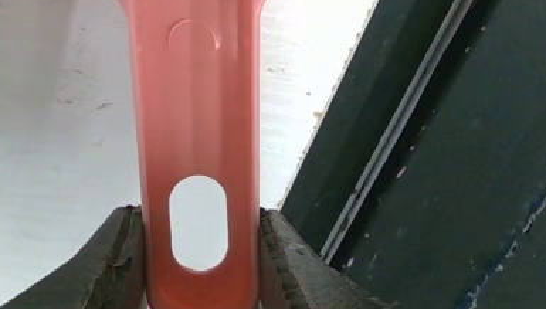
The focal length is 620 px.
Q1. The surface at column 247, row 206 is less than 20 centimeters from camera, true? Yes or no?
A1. yes

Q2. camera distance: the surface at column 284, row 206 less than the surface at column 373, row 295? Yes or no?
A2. yes

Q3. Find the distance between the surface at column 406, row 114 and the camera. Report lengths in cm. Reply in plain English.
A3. Estimated at 21.9 centimeters.

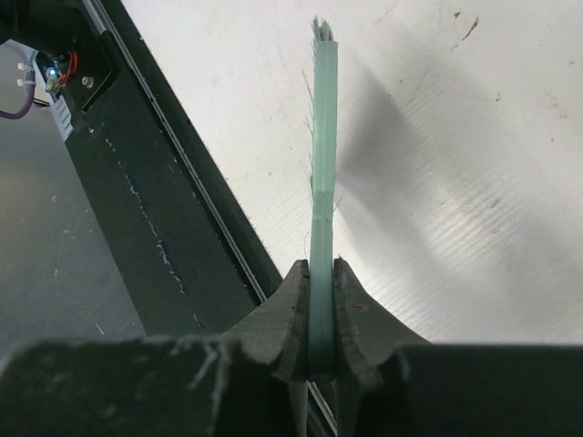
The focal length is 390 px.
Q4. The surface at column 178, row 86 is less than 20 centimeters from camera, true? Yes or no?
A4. no

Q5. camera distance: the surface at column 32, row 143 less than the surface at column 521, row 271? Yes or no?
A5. no

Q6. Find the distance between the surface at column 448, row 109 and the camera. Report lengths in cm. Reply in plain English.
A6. Estimated at 27.6 centimeters.

